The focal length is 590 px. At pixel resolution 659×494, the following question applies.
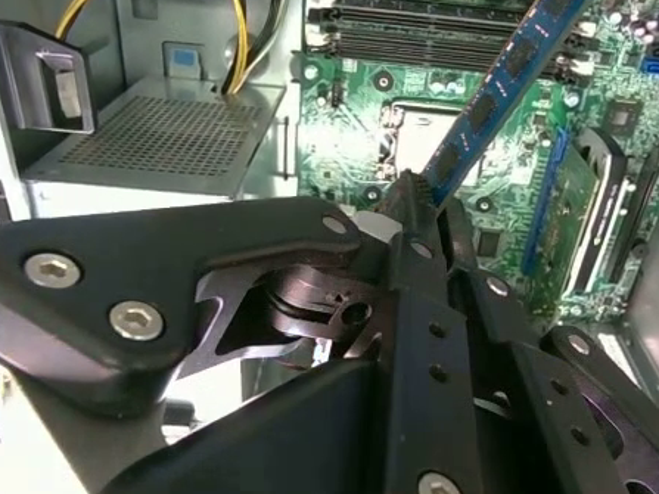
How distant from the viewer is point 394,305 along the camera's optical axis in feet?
0.330

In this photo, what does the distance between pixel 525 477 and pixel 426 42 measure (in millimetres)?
288

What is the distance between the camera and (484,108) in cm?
16.0

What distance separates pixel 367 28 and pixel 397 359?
0.909 feet

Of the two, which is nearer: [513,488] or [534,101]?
[513,488]

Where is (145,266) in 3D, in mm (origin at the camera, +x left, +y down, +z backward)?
(26, 3, -86)

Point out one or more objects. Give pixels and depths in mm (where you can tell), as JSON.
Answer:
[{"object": "ram", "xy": [527, 56], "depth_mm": 153}, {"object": "green motherboard", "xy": [501, 139]}]

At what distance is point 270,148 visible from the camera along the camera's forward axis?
38.0 centimetres

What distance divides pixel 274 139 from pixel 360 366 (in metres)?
0.302

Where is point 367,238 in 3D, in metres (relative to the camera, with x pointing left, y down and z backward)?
(-0.009, -0.002, -0.135)

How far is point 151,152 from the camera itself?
26.8 centimetres

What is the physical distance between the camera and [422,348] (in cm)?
9.0

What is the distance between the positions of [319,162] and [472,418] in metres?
0.309

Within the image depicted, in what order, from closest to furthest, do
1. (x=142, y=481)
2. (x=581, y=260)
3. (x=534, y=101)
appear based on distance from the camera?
(x=142, y=481), (x=581, y=260), (x=534, y=101)

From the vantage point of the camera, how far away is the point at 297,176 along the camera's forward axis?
388mm

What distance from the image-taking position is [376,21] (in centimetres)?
32.2

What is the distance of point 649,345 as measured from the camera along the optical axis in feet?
1.259

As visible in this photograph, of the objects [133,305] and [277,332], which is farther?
[277,332]
